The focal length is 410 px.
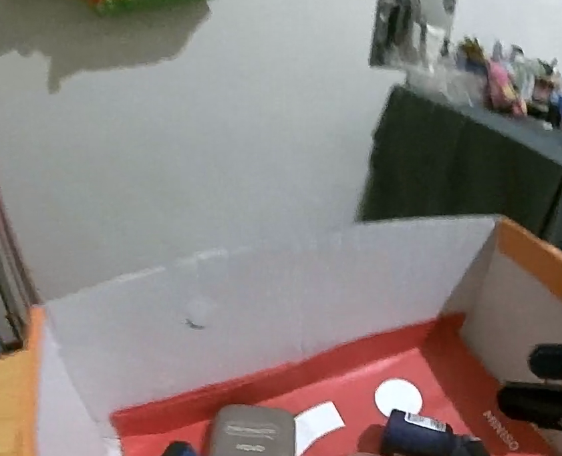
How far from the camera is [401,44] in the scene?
1.14m

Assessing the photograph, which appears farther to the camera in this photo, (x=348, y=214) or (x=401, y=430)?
(x=348, y=214)

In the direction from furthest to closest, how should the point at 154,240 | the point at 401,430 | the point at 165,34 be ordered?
the point at 154,240, the point at 165,34, the point at 401,430

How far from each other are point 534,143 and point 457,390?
79.1cm

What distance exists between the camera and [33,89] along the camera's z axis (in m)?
0.84

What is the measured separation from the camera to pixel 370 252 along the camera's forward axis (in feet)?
0.74

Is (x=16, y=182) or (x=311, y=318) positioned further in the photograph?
(x=16, y=182)

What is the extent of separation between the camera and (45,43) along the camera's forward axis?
0.81m

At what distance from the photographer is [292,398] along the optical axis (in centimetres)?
24.2

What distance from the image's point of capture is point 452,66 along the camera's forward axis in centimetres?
112.1

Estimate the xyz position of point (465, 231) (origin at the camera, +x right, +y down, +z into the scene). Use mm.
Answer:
(115, -2, 240)

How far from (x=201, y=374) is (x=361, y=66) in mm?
1102

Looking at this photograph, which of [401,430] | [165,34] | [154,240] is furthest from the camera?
[154,240]

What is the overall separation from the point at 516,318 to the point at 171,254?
107.6 cm

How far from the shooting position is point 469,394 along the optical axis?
0.796ft

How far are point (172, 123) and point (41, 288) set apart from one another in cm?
60.5

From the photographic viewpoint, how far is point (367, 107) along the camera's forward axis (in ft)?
3.92

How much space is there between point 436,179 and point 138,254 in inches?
33.77

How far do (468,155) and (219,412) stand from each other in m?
0.91

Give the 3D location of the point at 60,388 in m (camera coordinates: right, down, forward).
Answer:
(-0.101, 0.064, 0.154)

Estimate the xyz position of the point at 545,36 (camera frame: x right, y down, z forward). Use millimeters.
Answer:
(944, -820, 1217)

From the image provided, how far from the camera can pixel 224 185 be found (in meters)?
1.16
